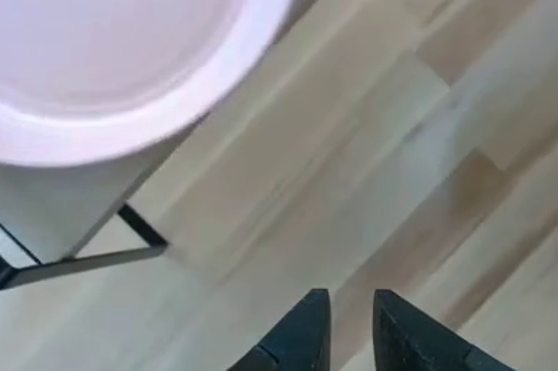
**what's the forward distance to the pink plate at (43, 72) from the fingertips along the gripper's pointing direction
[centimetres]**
approximately 10.8 cm

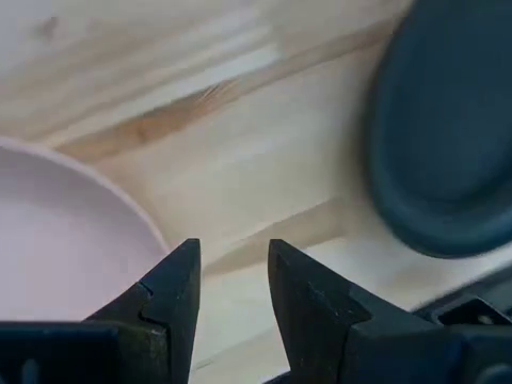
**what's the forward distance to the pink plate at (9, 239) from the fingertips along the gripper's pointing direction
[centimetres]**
approximately 6.8 cm

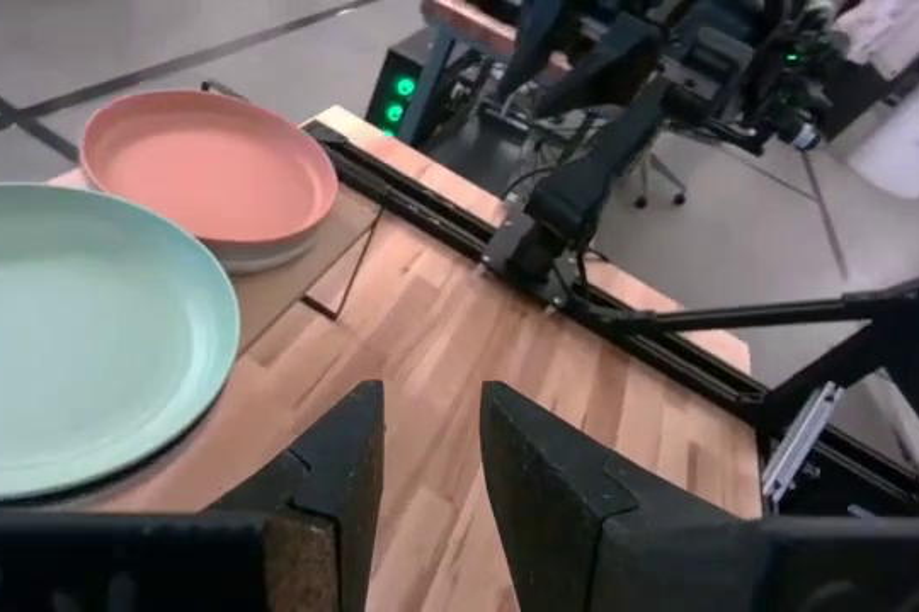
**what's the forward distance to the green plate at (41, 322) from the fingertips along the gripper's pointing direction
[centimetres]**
approximately 17.8 cm

